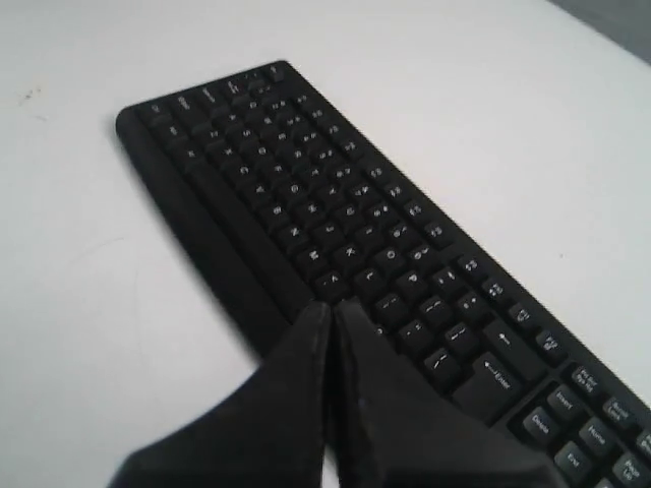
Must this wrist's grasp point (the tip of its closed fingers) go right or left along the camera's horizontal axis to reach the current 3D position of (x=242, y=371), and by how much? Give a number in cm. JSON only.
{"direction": "left", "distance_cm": 4.4}

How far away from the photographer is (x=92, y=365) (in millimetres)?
245

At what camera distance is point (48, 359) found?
243mm

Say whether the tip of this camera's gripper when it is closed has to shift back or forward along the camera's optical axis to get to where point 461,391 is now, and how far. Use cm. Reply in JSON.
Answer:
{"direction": "forward", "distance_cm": 12.7}

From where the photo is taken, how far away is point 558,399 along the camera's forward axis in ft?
0.822

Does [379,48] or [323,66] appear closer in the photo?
[323,66]

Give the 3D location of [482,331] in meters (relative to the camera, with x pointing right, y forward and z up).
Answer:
(0.084, 0.268, -0.058)

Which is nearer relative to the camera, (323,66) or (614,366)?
(614,366)

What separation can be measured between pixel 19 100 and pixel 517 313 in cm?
35.0

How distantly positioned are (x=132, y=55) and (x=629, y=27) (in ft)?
1.699

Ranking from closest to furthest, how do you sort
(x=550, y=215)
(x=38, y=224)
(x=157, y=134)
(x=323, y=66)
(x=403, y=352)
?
(x=403, y=352) < (x=38, y=224) < (x=157, y=134) < (x=550, y=215) < (x=323, y=66)

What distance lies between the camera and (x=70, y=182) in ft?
1.023

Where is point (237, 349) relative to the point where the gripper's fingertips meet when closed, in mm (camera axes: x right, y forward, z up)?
(-47, 142, -32)

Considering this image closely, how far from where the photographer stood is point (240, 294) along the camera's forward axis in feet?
0.884

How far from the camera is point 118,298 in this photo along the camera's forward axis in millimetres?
269

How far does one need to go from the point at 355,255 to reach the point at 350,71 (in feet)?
0.700

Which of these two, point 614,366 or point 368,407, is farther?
point 614,366

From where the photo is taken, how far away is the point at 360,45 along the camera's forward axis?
0.466 m

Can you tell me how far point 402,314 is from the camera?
268 mm

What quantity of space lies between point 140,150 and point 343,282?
0.514 ft

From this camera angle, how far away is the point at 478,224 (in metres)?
0.350

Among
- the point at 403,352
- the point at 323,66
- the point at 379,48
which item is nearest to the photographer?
the point at 403,352

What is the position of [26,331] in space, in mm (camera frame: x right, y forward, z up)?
(-147, 250, -54)

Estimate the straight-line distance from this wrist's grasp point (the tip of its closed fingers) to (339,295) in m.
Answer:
0.150

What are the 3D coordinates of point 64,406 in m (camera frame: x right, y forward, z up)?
(-0.119, 0.232, -0.084)

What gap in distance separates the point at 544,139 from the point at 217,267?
11.82 inches

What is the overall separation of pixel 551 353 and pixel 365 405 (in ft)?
0.753
